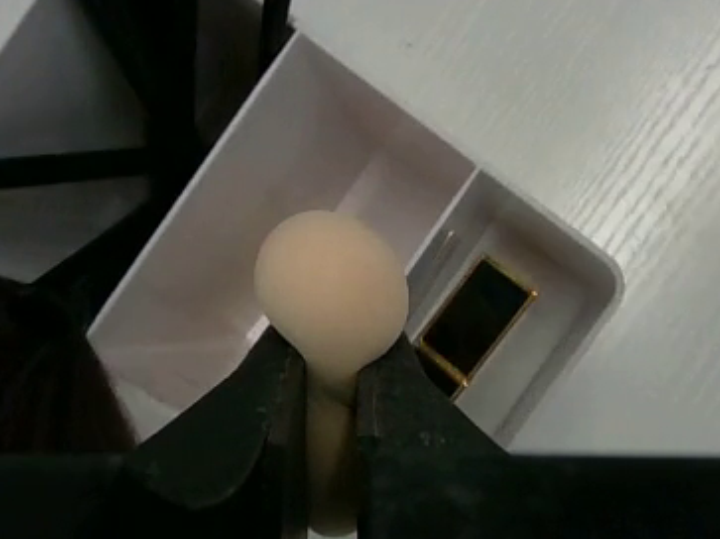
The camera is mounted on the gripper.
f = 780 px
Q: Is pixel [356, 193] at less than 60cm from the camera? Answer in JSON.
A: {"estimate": true}
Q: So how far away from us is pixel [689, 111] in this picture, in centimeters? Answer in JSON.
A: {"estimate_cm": 26.8}
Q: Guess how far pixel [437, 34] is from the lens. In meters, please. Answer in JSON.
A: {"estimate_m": 0.288}
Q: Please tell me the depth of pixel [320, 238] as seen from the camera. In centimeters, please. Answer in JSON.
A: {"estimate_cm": 12.5}
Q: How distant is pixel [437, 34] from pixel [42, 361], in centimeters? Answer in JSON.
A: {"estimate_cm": 18.8}
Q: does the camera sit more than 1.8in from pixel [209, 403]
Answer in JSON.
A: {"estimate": true}
